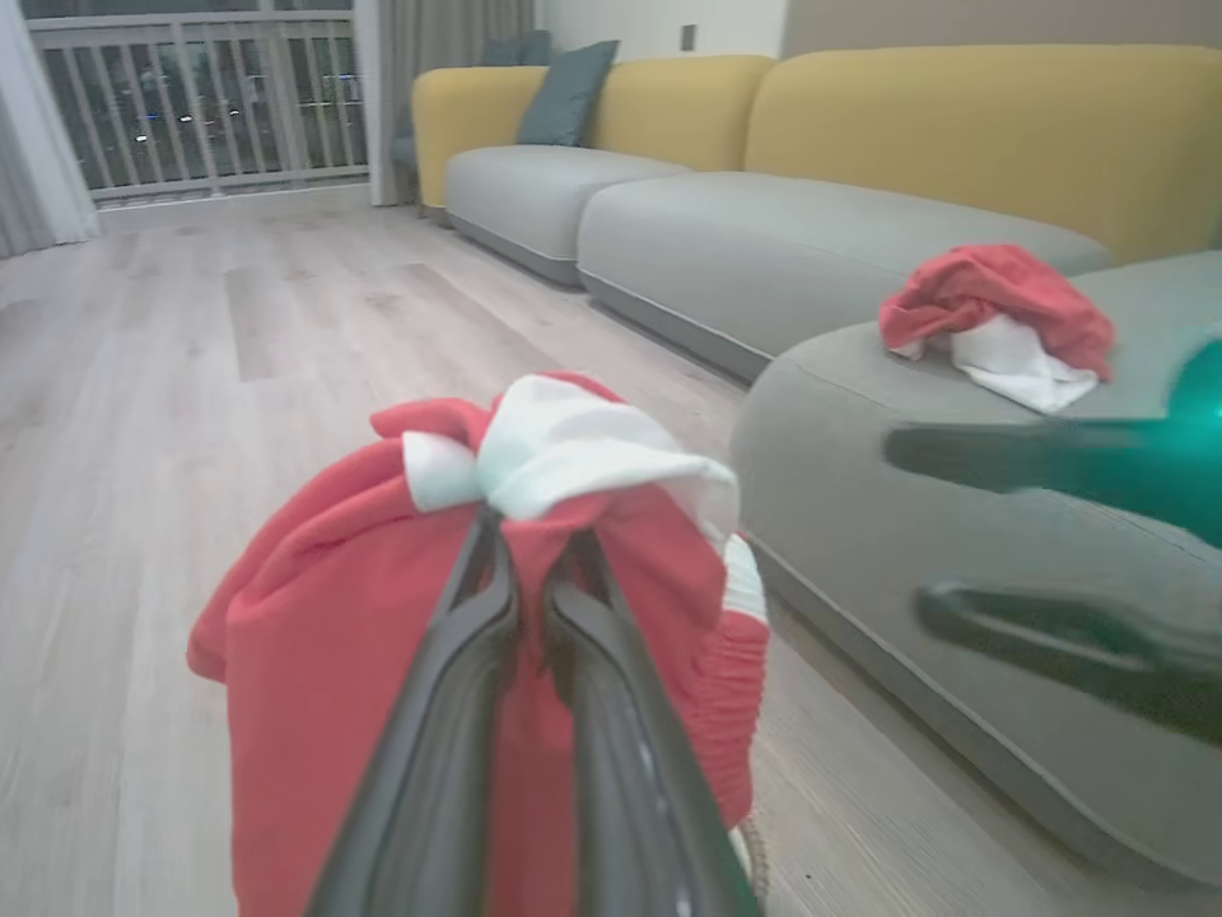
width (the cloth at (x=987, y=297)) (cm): 13.2
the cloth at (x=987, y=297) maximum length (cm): 19.1
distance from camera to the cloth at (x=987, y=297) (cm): 55.0
